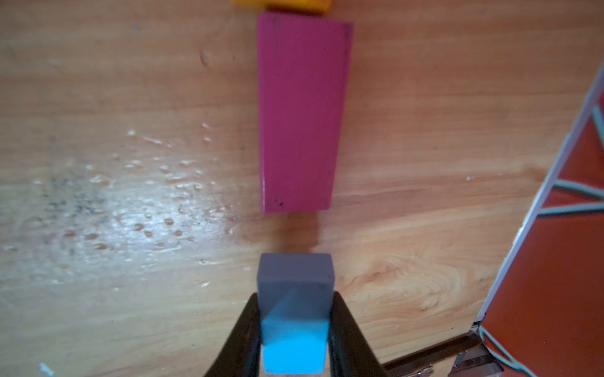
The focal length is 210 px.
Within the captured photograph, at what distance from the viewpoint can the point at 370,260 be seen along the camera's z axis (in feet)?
0.427

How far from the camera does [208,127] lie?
0.082 m

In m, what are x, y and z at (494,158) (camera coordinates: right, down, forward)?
(0.110, -0.014, 0.117)

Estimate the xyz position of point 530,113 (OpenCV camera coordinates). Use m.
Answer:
(0.121, -0.035, 0.110)

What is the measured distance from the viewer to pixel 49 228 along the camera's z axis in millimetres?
86

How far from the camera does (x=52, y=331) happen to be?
0.106 metres

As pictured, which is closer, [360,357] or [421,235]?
[360,357]

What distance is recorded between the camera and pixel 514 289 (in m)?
0.210

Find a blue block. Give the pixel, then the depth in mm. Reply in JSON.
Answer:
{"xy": [294, 329], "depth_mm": 85}

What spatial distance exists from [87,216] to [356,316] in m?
0.162

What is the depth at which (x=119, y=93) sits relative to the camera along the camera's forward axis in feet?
0.238

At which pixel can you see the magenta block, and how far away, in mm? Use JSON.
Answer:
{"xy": [301, 113], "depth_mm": 72}

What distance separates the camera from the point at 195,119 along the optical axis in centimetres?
8.0

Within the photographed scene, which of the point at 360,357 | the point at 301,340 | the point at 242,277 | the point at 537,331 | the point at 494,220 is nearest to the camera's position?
the point at 360,357

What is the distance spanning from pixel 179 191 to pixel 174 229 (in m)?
0.019

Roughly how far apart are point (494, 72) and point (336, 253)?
0.111m

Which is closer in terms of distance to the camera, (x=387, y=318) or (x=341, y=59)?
(x=341, y=59)

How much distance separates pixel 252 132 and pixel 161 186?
0.043 meters

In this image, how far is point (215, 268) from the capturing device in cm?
11.0
